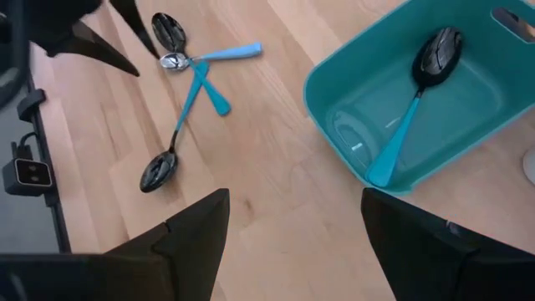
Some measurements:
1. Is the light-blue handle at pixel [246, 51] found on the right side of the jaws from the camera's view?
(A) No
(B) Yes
(A)
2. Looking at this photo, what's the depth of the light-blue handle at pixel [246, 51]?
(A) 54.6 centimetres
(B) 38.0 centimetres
(B)
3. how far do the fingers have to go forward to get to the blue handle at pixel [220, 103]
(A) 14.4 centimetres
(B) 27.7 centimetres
(B)
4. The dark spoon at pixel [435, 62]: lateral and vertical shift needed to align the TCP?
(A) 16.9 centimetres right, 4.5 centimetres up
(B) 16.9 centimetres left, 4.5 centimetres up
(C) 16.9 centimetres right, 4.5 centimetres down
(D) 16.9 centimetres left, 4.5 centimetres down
(A)
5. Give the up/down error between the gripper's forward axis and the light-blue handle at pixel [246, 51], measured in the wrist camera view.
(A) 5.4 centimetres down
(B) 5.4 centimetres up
(B)
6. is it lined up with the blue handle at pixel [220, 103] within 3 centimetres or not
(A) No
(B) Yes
(A)
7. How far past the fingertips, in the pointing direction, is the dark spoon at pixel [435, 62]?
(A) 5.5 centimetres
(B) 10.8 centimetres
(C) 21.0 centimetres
(C)
